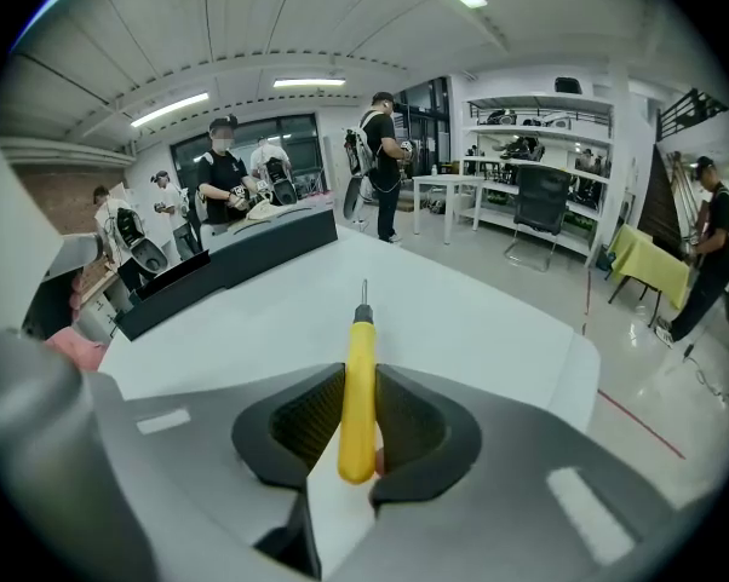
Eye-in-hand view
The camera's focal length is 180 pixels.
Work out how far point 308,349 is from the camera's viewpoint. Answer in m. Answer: 0.2
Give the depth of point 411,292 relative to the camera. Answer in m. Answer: 0.2
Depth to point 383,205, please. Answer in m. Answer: 1.8
